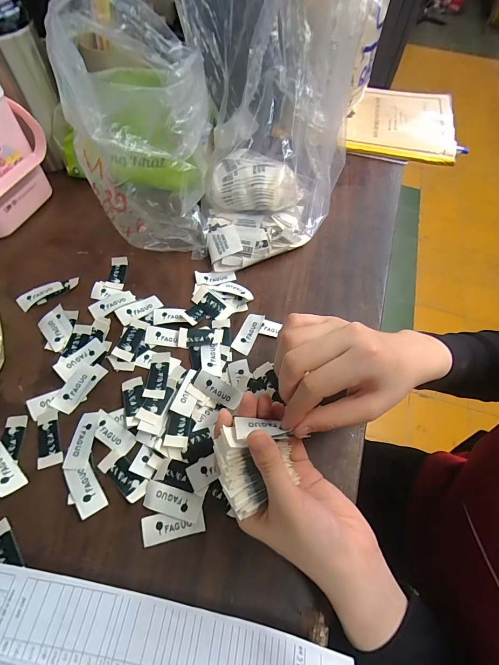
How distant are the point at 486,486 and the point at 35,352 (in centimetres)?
43.0

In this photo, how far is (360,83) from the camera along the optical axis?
482 millimetres

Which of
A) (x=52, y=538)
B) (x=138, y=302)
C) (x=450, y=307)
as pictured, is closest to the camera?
(x=52, y=538)

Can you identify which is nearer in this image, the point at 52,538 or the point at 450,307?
the point at 52,538

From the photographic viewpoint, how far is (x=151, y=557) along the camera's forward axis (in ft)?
0.786

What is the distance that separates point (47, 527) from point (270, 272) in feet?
1.045

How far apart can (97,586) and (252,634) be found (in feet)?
0.353

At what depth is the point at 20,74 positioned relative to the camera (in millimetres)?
378

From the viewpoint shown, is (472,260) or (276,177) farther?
(472,260)

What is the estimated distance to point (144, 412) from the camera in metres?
0.286

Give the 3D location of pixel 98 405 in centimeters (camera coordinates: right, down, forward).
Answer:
(-13.9, 6.7, 29.3)

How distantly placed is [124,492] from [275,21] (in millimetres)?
524

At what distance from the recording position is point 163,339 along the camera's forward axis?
0.331m

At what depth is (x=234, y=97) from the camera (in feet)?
1.360

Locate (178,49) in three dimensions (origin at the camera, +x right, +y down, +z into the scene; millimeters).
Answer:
(-74, -294, 331)

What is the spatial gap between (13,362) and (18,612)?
0.660ft

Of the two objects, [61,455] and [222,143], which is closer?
[61,455]

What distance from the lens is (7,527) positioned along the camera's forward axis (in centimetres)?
24.1

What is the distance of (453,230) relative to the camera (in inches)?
57.69

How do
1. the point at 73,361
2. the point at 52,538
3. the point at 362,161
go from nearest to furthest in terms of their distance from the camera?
1. the point at 52,538
2. the point at 73,361
3. the point at 362,161

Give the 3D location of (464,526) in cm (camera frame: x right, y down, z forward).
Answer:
(18.5, 16.6, 27.3)

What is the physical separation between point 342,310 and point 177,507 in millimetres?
255

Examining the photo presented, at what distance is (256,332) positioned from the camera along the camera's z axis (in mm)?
339
